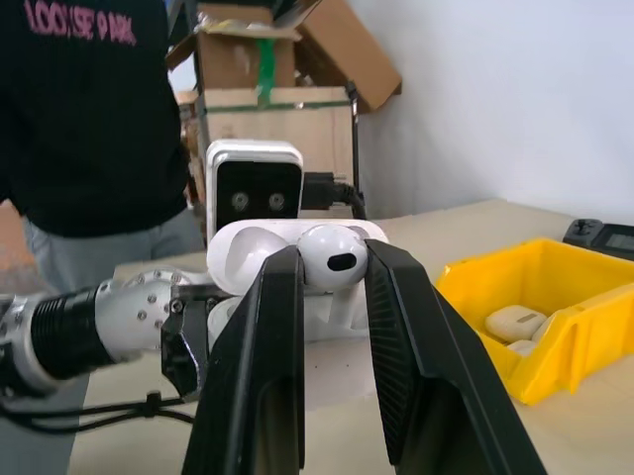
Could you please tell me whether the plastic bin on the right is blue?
No, it's yellow.
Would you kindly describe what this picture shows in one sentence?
A black two-fingered gripper holds a white earbud in front of an open white case on a table, with another robot arm, a yellow bin and a standing person nearby.
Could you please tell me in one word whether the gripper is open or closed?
Closed
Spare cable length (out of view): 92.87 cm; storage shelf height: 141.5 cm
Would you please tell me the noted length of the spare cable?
The spare cable's noted length is 92.87 cm.
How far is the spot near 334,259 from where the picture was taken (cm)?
9.4 centimetres
